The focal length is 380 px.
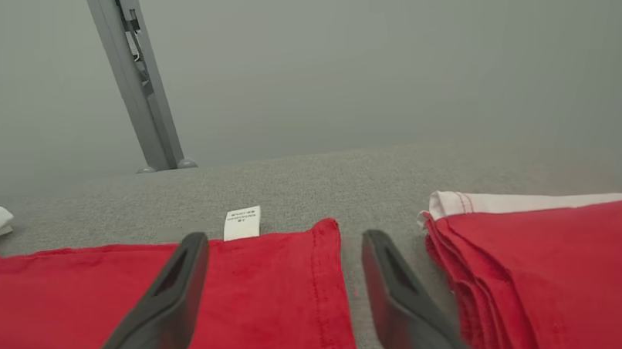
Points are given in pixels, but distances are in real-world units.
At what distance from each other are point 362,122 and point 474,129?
20.1cm

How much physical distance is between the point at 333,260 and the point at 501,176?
0.666 feet

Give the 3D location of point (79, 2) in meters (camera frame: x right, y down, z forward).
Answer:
(-0.356, -0.265, 0.576)

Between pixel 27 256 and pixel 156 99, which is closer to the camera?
pixel 27 256

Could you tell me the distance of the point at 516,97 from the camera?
2.267 feet

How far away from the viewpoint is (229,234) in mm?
261

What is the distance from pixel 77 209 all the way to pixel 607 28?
0.790 m

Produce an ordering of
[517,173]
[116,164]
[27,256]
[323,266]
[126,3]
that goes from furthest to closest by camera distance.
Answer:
[116,164] > [126,3] > [517,173] > [27,256] > [323,266]

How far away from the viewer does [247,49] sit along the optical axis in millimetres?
636

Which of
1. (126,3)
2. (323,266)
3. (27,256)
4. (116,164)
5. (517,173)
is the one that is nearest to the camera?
(323,266)

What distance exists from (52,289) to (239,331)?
5.55 inches

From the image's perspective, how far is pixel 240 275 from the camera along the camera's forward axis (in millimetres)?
236

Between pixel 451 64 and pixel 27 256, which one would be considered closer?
pixel 27 256

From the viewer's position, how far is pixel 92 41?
1.982 feet

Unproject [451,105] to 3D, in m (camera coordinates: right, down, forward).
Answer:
(0.241, -0.119, 0.694)

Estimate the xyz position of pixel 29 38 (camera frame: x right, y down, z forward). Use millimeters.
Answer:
(-456, -221, 594)

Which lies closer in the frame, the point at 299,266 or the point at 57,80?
the point at 299,266

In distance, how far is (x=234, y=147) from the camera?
2.368 feet

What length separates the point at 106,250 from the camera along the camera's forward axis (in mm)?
267

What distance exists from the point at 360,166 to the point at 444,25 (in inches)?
14.31

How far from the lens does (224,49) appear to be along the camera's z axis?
0.634 metres

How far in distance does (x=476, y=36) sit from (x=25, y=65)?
73.9 cm

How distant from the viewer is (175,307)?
0.074 meters
